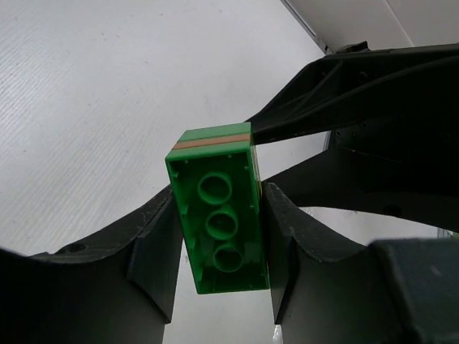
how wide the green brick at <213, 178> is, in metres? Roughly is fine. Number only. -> 0.03
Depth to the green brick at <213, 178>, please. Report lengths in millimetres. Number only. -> 123
